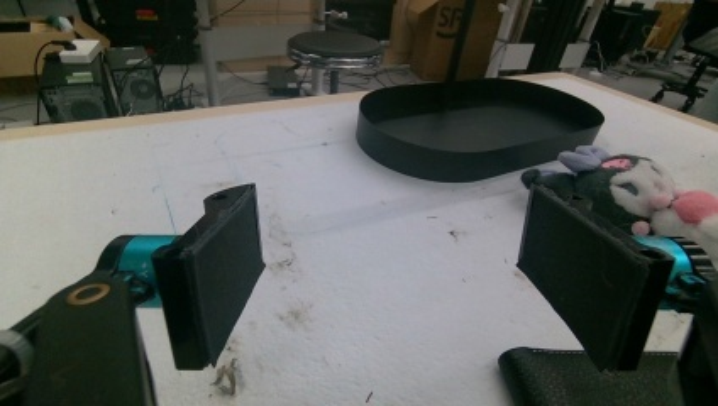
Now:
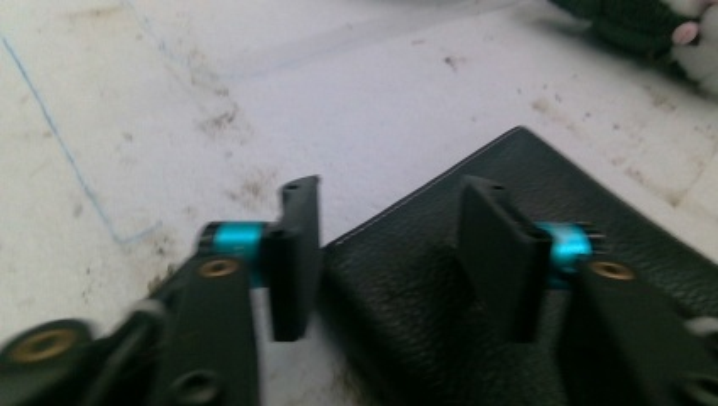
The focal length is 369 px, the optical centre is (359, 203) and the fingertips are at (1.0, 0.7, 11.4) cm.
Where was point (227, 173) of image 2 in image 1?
[280, 301]
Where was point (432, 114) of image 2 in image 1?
[432, 273]
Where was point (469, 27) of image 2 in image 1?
[474, 208]
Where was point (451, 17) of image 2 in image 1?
[461, 199]
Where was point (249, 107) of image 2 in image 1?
[303, 256]
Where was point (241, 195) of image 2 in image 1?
[286, 317]
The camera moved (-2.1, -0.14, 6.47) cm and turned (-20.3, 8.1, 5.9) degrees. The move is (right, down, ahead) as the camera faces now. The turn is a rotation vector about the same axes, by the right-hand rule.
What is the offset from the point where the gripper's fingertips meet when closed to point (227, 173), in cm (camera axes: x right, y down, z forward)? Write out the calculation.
Match in image 1: (280, 301)
Lens distortion: small
Without the rotation = (280, 301) rotated by (20.3, -8.1, -5.9) degrees = (231, 179)
Disparity in y = 179 − 173 = 6 px, too small to triangulate
Estimated depth ≈ 13.6 cm
Right of the camera = (x − centre x) × depth ÷ focal length = (227 − 359) × 13.6 ÷ 369 = -4.9 cm
Down from the camera = (y − centre y) × depth ÷ focal length = (173 − 203) × 13.6 ÷ 369 = -1.1 cm
Offset = (right, down, depth) − fingertips = (-4.9, -1.1, 13.6) − (1.0, 0.7, 11.4) = (-5.9, -1.8, 2.2) cm
Between the fingers? no
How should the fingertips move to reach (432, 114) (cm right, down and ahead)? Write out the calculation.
Match in image 1: (432, 273)
Lens distortion: small
Without the rotation = (432, 273) rotated by (20.3, -8.1, -5.9) degrees = (378, 136)
Disparity in x = 378 − 432 = -54 px
Pixels from centre = 378 − 359 = 19 px
Depth = (focal length × move right − pixels from centre × move ahead) ÷ disparity = (369 × (-2.1) − 19 × 6.47) ÷ (-54) = (-774.9 − 122.93) ÷ (-54) = -897.83 ÷ (-54) = 16.6 cm
Right of the camera = (x − centre x) × depth ÷ focal length = (432 − 359) × 16.6 ÷ 369 = 3.3 cm
Down from the camera = (y − centre y) × depth ÷ focal length = (114 − 203) × 16.6 ÷ 369 = -4.0 cm
Offset = (right, down, depth) − fingertips = (3.3, -4.0, 16.6) − (1.0, 0.7, 11.4) = (2.3, -4.7, 5.2) cm
Between the fingers? no
